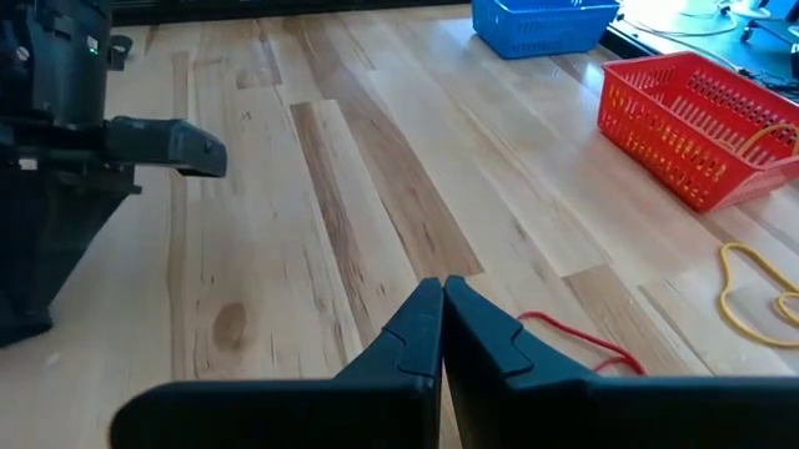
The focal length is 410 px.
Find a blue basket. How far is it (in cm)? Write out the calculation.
Position in the image: (528, 29)
Edges: (475, 29), (604, 29)
Apparent size = 604 - 475 = 129 px
Real size ≈ 15.3 cm
Depth = focal length × real size / apparent size = 410 × 15.3 / 129 = 48.6 cm
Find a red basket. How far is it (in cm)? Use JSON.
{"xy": [714, 107], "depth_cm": 36.7}
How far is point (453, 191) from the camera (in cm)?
31.0
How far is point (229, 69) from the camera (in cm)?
41.8
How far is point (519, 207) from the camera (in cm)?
30.2
